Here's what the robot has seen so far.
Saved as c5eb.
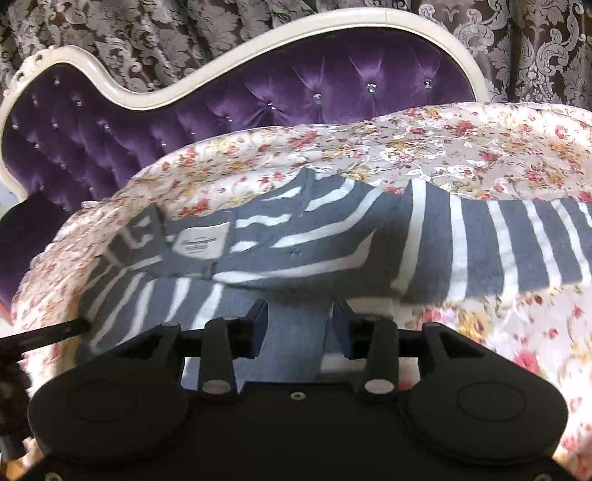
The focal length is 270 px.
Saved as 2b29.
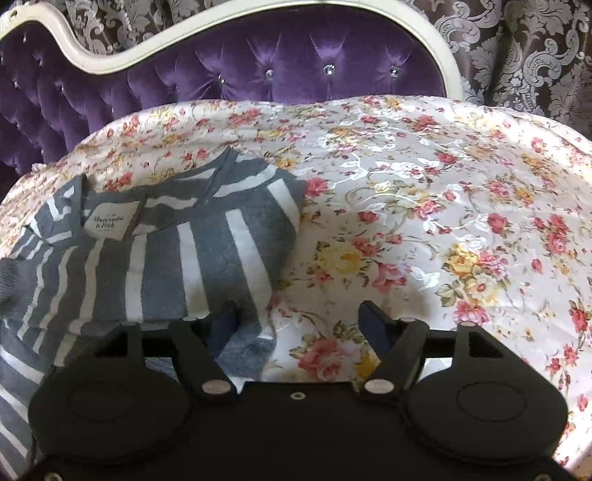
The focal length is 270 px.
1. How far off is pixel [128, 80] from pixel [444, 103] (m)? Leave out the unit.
0.587
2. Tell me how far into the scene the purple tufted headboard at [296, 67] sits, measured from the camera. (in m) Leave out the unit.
0.370
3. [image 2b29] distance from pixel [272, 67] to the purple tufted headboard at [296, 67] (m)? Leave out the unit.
0.037
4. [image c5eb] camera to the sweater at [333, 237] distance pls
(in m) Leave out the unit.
0.242
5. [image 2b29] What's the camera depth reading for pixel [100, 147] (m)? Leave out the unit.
0.403
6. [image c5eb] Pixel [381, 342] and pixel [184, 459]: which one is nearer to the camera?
pixel [184, 459]
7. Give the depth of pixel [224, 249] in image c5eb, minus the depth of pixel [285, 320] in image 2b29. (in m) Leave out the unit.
0.120
